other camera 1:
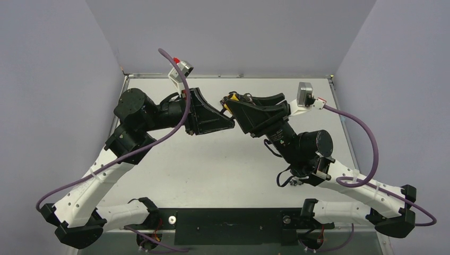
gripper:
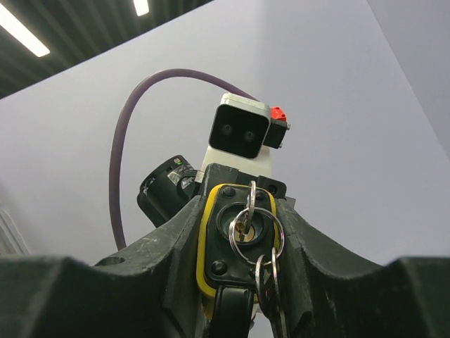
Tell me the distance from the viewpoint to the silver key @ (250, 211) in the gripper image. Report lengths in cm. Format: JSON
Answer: {"result_cm": 11.2}
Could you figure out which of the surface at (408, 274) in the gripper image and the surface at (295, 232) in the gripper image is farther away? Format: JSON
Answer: {"result": "surface at (295, 232) in the gripper image"}
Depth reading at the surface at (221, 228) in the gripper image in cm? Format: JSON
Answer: {"result_cm": 11.2}
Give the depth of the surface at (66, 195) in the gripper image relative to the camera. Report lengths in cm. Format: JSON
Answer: {"result_cm": 69.8}
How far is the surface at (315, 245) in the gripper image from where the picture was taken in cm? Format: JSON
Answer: {"result_cm": 8.7}
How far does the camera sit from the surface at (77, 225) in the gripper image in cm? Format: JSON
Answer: {"result_cm": 70.1}
